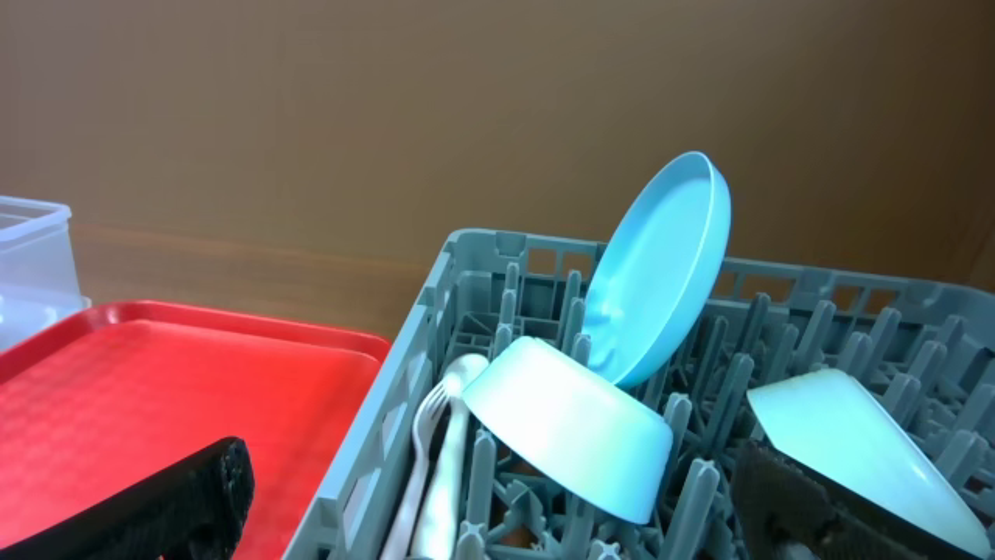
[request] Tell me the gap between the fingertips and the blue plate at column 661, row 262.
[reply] Close to 33.0 centimetres.
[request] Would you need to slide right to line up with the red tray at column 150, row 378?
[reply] no
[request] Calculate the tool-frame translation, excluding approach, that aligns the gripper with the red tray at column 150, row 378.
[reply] Shift 27.0 centimetres left and 16.3 centimetres down.
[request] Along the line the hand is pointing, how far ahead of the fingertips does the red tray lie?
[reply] 25.0 centimetres forward.
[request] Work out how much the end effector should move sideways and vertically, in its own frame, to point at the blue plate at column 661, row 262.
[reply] Move 13.0 centimetres right and 8.0 centimetres down.
